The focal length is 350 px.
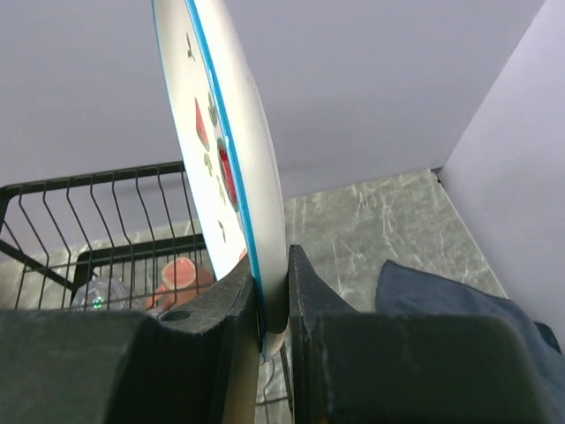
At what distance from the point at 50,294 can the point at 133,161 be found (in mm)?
268

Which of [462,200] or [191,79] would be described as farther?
[462,200]

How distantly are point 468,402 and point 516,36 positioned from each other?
573 millimetres

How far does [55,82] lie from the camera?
14.35 inches

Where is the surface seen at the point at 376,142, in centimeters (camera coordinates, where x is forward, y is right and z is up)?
(58.4, 14.6, 11.3)

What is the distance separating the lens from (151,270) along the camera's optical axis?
573 mm

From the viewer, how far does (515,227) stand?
1.800 feet

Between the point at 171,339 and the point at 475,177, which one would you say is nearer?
the point at 171,339

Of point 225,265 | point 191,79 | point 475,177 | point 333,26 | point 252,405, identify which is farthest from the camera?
point 475,177

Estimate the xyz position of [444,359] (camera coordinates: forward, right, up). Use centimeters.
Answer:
(3.1, 1.4, -1.4)

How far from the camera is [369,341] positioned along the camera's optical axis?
3.2 centimetres

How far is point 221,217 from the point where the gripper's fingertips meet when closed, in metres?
0.11

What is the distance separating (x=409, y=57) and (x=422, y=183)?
0.939 ft

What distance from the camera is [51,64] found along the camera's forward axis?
34.8cm

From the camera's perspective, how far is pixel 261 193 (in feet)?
0.34

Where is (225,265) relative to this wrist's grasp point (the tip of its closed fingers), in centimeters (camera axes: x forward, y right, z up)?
(10.1, -4.1, -2.1)

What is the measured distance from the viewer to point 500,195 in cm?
56.6

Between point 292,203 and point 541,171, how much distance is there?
38.6 centimetres

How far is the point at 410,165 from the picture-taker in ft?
2.19

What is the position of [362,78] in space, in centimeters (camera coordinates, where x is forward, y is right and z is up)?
(46.0, 9.7, 17.5)

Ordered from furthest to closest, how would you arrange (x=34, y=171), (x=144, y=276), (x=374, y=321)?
(x=144, y=276) > (x=34, y=171) > (x=374, y=321)

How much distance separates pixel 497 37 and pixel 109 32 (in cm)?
46.8

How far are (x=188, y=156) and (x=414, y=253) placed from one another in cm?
45.6

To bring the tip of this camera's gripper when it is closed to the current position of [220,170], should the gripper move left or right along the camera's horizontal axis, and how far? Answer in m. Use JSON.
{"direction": "left", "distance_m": 0.041}

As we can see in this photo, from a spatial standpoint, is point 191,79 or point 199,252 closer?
point 191,79

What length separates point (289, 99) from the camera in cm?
46.2

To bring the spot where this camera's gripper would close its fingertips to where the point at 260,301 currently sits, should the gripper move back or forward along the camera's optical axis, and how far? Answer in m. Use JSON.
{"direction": "back", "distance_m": 0.039}
